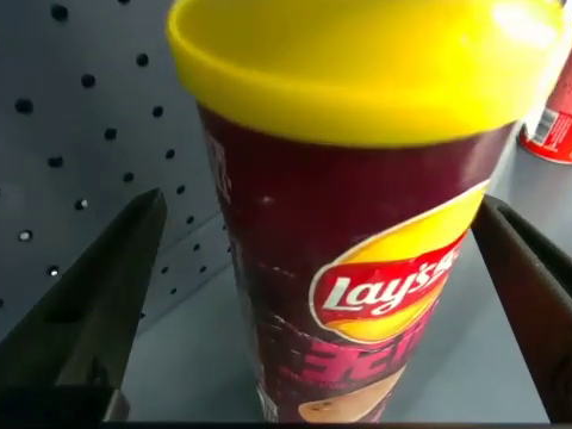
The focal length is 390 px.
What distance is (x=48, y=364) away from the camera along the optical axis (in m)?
0.07

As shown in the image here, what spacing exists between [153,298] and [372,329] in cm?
19.0

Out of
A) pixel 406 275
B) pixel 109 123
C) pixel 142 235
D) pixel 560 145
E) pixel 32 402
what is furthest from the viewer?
pixel 560 145

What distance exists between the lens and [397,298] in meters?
0.09

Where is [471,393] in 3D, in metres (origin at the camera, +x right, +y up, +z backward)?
(0.105, -0.102, -0.219)

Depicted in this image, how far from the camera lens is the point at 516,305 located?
101 mm

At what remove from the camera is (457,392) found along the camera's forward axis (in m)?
0.22

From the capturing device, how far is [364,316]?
0.304 ft

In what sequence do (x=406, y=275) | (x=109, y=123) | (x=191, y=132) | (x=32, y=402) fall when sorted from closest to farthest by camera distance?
1. (x=32, y=402)
2. (x=406, y=275)
3. (x=109, y=123)
4. (x=191, y=132)

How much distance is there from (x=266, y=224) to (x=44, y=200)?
5.60 inches

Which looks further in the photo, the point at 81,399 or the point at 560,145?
the point at 560,145

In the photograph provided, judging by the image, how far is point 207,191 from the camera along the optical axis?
0.826 feet

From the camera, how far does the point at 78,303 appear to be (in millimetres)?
83

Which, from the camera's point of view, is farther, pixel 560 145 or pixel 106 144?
pixel 560 145

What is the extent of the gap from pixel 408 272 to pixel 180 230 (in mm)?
187

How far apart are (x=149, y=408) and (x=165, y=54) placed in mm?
192

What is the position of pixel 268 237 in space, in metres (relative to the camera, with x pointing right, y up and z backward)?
(-0.004, -0.005, -0.082)

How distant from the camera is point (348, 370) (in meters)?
0.11

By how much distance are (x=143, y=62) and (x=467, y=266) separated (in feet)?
0.82

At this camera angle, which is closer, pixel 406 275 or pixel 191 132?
pixel 406 275

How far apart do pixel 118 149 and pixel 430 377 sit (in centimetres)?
21.2

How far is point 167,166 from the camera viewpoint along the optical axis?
0.22m

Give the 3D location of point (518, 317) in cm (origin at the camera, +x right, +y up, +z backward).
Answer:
(6.1, -2.7, -10.0)
